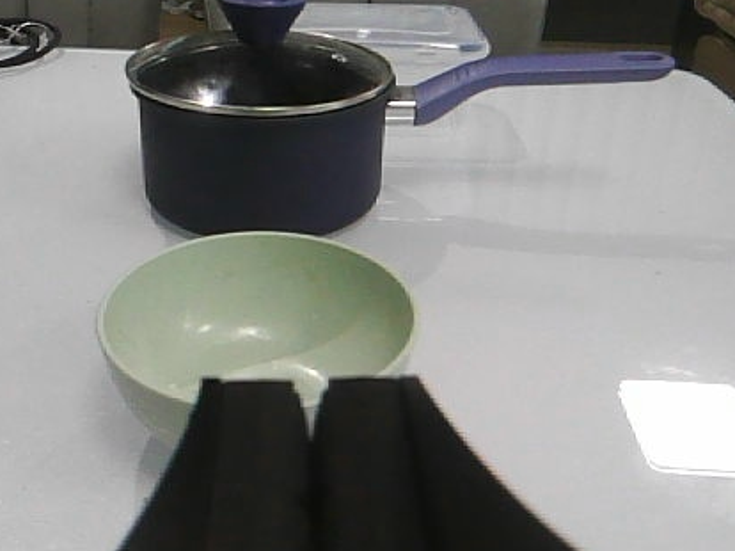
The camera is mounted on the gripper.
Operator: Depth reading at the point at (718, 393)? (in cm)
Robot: ~44.3 cm
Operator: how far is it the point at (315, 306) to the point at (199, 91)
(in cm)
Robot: ~17.1 cm
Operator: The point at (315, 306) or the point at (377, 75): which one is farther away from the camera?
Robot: the point at (377, 75)
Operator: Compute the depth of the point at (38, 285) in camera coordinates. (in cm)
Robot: ~48.6 cm
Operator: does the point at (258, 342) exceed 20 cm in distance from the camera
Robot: yes
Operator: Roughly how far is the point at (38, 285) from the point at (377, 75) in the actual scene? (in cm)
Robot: ~24.4 cm
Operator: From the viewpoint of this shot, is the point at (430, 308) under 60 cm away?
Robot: yes
